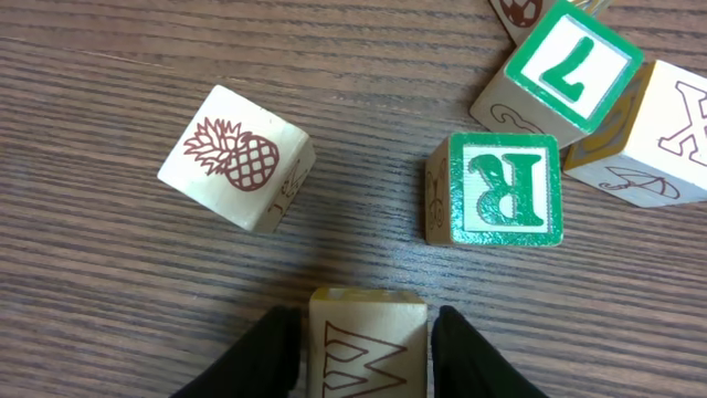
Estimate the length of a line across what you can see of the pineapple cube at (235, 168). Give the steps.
Real size ≈ 3.0 cm
Opposite edges: (211, 210), (268, 112)
Size in pixels = sqrt((268 - 211)^2 + (210 - 112)^2) = 113 px
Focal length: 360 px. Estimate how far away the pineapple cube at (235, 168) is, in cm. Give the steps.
Distance from the camera = focal length * real size / size in pixels = 360 * 3.0 / 113 = 9.6 cm
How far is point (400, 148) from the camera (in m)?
0.128
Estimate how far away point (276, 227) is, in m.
0.122
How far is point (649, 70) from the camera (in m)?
0.099
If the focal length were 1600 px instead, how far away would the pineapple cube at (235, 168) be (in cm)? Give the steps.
Distance from the camera = focal length * real size / size in pixels = 1600 * 3.0 / 113 = 42.5 cm
